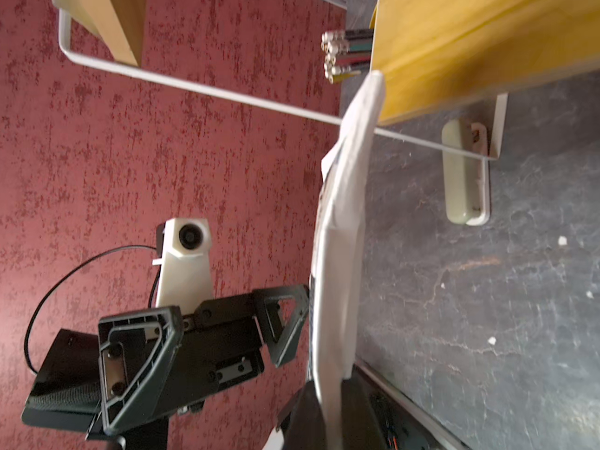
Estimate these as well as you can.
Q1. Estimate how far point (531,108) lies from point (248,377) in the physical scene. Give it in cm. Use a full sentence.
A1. In the real scene, point (248,377) and point (531,108) are separated by 35.0 centimetres, point to point.

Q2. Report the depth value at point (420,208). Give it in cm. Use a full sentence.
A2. The camera is separated from point (420,208) by 41.5 centimetres.

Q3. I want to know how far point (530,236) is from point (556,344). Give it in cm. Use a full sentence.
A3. As the crow flies, point (530,236) to point (556,344) is 8.9 centimetres.

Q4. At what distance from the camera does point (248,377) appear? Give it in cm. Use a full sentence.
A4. In camera coordinates, point (248,377) has a depth of 28.1 centimetres.

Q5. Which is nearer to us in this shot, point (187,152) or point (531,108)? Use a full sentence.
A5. Between point (187,152) and point (531,108), the one closer to the camera is point (531,108).

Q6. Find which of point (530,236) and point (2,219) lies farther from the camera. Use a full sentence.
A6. Of point (530,236) and point (2,219), the one with the larger depth is point (2,219).

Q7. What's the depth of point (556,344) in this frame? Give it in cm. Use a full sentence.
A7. The scene depth at point (556,344) is 24.6 centimetres.

